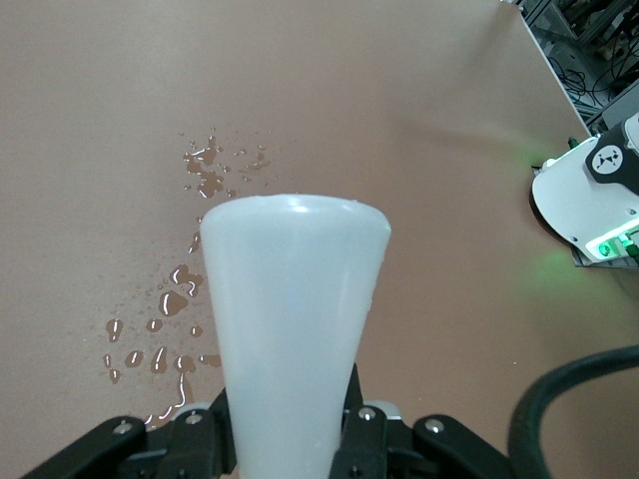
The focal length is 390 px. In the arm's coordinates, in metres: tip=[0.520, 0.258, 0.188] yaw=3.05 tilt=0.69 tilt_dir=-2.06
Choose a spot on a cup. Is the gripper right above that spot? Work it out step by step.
Cup: pixel (294, 259)
Spot straight below the gripper: (296, 381)
Gap right in the image ≈ -0.016 m
Gap up in the image ≈ 0.029 m
Image right, in the arm's axes = (cos(yaw), sin(yaw)) = (cos(3.05), sin(3.05)) = (-0.996, 0.091)
Image up, in the arm's axes = (-sin(yaw), cos(yaw)) = (-0.091, -0.996)
Move = gap right · image right + gap up · image up = -0.016 · (-0.996, 0.091) + 0.029 · (-0.091, -0.996) = (0.013, -0.030) m
Target = tip + move = (0.520, 0.258) + (0.013, -0.030) = (0.533, 0.228) m
Distance to move = √(0.013² + (-0.030)²) = 0.033 m
Lined up (within 0.02 m)? 0.033 ≥ 0.02, so no
